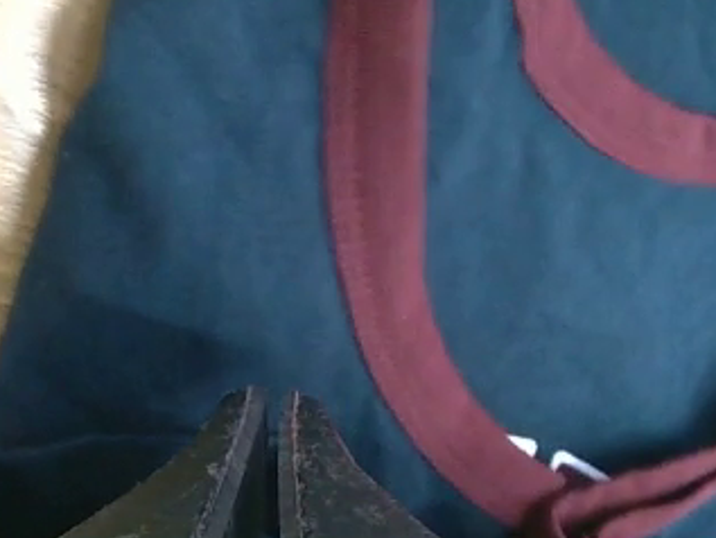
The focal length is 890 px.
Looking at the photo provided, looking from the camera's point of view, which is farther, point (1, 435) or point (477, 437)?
point (477, 437)

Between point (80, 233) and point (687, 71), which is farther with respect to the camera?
point (687, 71)

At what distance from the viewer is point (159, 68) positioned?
0.14 metres

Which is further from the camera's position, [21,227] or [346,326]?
[346,326]

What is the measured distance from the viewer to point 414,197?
17.0 cm

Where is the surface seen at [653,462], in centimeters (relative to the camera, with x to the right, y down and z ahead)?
(8.5, 5.6, 25.6)

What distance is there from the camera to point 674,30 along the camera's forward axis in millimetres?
208

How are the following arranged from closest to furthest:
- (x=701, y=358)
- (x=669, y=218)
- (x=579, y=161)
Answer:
1. (x=579, y=161)
2. (x=669, y=218)
3. (x=701, y=358)

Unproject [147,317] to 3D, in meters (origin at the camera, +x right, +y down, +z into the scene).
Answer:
(-0.037, 0.009, 0.153)

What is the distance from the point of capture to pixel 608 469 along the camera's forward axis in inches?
9.70

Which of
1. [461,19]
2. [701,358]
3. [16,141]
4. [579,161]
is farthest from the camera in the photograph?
[701,358]

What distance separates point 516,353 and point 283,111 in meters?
0.09

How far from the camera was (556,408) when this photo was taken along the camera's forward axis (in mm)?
227

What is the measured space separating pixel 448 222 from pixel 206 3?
0.231ft

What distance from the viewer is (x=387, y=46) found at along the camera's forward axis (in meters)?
0.16

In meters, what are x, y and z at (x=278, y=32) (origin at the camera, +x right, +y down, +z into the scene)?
(-0.013, -0.039, 0.148)

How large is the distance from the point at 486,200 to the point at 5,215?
0.10 m

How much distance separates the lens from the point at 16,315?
0.14 metres

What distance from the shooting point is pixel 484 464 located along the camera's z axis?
0.690 feet

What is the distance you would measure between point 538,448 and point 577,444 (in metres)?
0.01

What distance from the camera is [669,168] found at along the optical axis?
223 mm
